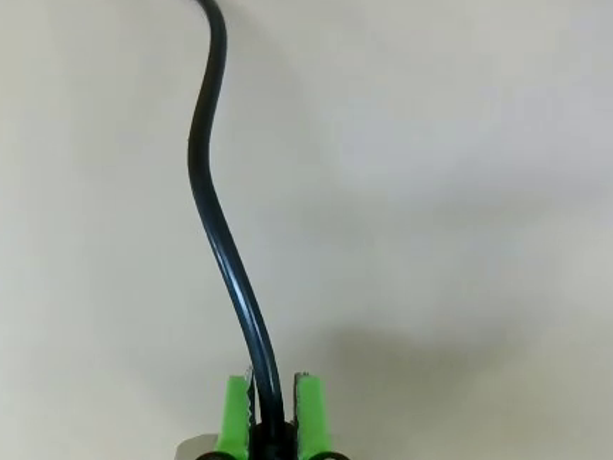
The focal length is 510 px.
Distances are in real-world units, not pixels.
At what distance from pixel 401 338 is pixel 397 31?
13.2cm

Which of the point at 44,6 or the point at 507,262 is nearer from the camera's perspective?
the point at 507,262

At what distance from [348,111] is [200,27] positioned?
0.086 m

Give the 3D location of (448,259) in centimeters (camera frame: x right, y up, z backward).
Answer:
(5.9, -1.2, -20.9)

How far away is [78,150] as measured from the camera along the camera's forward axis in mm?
260

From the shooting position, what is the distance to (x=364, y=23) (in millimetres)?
212

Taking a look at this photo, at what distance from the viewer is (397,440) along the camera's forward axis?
0.218m

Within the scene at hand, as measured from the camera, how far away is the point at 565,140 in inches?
7.53

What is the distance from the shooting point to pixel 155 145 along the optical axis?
245 mm

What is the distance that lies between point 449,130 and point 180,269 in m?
0.141

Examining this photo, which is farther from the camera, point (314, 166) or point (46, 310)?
point (46, 310)

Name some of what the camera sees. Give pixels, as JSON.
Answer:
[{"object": "cable", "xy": [204, 183]}]

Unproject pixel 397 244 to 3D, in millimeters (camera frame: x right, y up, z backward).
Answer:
(38, -6, -214)

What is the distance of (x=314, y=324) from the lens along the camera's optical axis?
8.94 inches

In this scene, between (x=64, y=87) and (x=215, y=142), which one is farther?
(x=64, y=87)

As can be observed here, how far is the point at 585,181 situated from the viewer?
190 mm

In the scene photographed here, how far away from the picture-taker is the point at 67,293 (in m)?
0.269

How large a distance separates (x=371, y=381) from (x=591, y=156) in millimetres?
136
